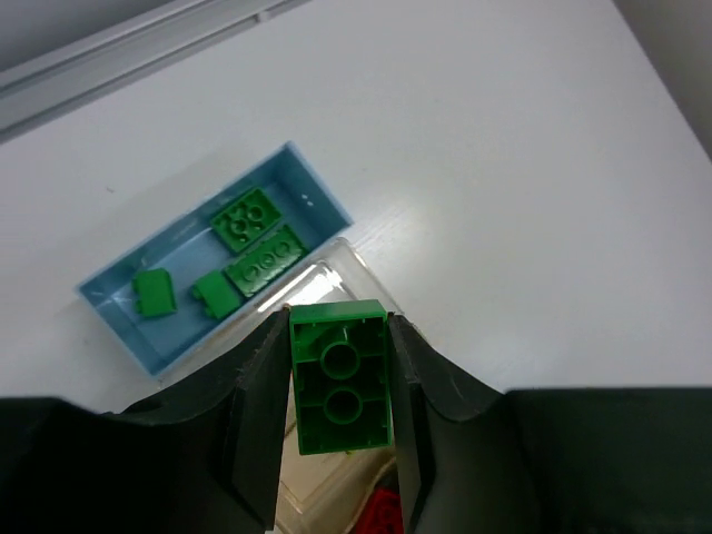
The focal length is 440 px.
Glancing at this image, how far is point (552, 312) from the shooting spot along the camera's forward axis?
43.9 cm

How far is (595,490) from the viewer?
0.029 metres

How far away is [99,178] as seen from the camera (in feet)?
1.100

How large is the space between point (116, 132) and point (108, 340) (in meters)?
0.163

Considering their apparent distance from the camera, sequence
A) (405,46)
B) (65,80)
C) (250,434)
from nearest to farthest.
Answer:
(250,434), (65,80), (405,46)

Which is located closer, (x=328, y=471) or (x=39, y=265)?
(x=39, y=265)

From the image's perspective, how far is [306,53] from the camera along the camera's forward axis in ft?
1.299

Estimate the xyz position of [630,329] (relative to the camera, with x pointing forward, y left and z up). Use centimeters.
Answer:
(46.5, -29.0, -6.7)

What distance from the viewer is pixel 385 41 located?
421 millimetres

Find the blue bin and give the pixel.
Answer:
[111,309]

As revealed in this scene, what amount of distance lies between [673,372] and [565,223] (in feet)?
0.680

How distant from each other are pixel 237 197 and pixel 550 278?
31.5 cm

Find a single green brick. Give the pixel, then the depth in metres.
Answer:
(340, 384), 0.139 metres

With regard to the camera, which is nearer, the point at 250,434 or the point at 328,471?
the point at 250,434

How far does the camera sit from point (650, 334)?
0.472 m

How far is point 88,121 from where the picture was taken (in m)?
0.337

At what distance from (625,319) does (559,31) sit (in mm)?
328

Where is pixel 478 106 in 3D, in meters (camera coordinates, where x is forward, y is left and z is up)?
(0.443, -0.121, 0.164)

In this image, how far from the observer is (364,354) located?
13.8 centimetres
